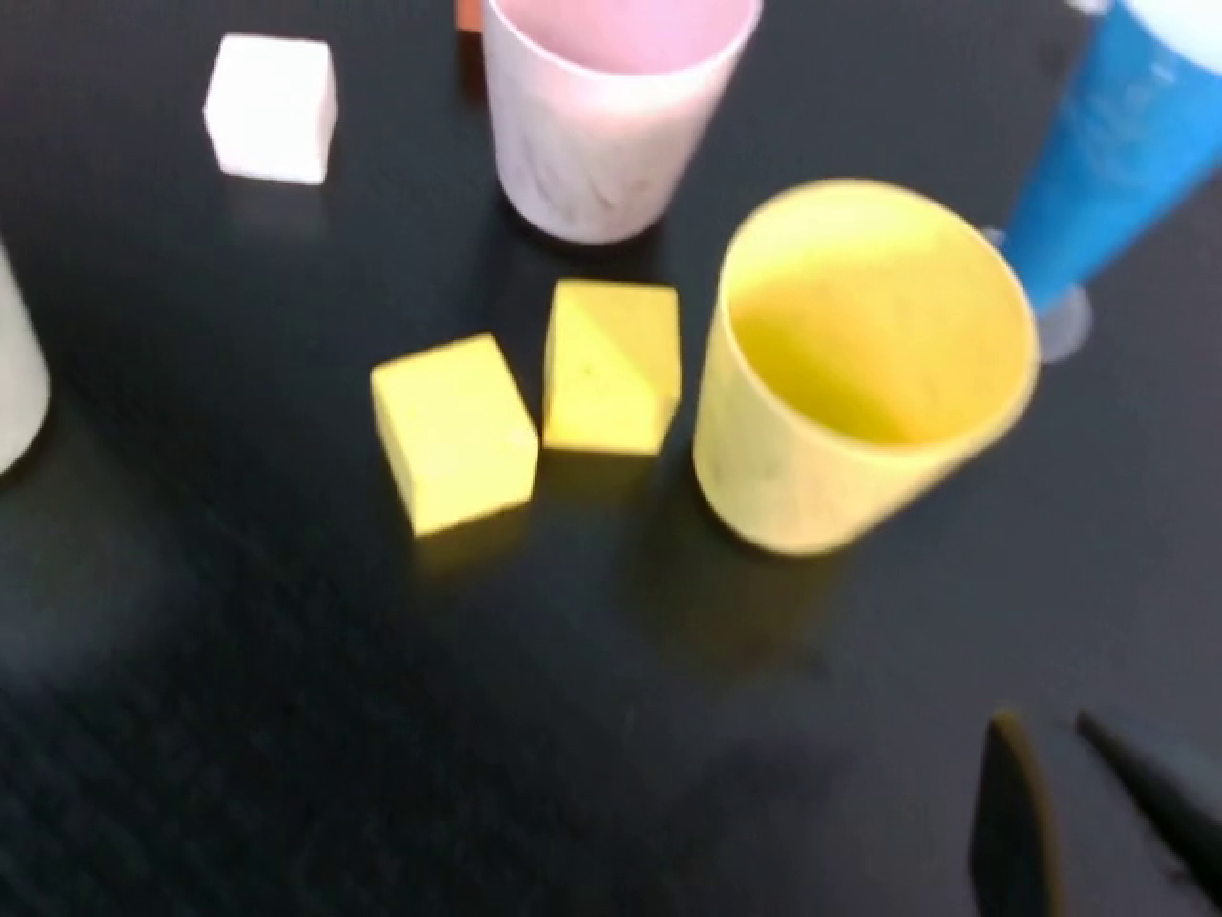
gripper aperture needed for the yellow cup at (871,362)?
3.9 inches
